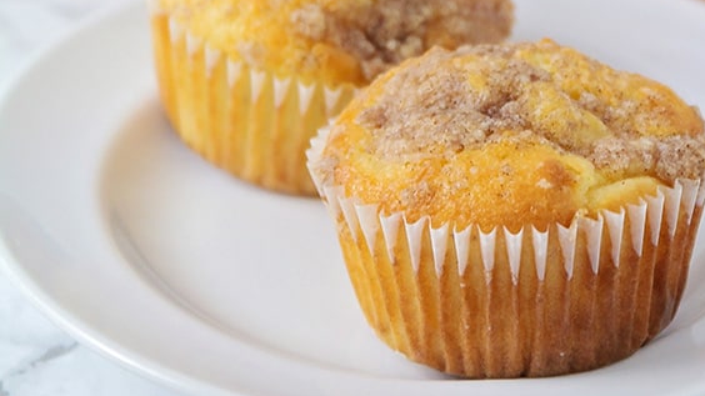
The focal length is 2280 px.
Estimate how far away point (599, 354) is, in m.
0.416
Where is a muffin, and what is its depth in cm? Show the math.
Location: (516, 205)
Opposite edges: (321, 194), (696, 220)
Size in the image = sqrt((696 - 321)**2 + (220 - 194)**2) = 376 px
True size ~ 6.8 cm
Distance from the camera = focal length * true size / size in the image = 2280 * 6.8 / 376 = 41.2 cm
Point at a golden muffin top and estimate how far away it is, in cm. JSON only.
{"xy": [510, 138], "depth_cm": 41.0}
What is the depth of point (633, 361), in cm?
41.1
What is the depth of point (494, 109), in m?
0.420
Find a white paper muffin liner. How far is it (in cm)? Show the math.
Location: (519, 281)
Opposite edges: (354, 281), (684, 281)
Size in the image = 684 - 354 = 330 px
True size ~ 6.0 cm
Distance from the camera = focal length * true size / size in the image = 2280 * 6.0 / 330 = 41.5 cm
